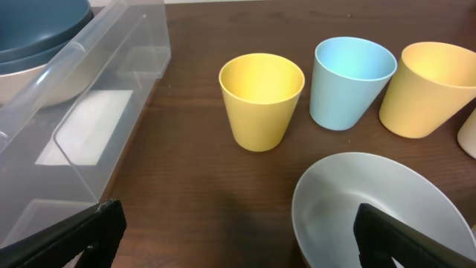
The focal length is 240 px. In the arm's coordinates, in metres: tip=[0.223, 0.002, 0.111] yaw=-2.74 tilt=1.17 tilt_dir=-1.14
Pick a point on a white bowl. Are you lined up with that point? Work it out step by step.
White bowl: at (351, 179)
Going straight down, the gripper lands: below the image
Error right in the image ≈ 0.097 m
Error up in the image ≈ 0.078 m
Image right, in the arm's axes = (cos(yaw), sin(yaw)) = (cos(-2.74), sin(-2.74)) = (-0.920, -0.391)
Image up, in the arm's axes = (-sin(yaw), cos(yaw)) = (0.391, -0.920)
Move = error right * image right + error up * image up = 0.097 * (-0.920, -0.391) + 0.078 * (0.391, -0.920) = (-0.059, -0.110) m
New position = tip + move = (0.223, 0.002) + (-0.059, -0.110) = (0.164, -0.108) m
Distance to move = sqrt((-0.059)^2 + (-0.110)^2) = 0.125 m
Lined up (within 0.02 m)? 0.125 >= 0.02, so no
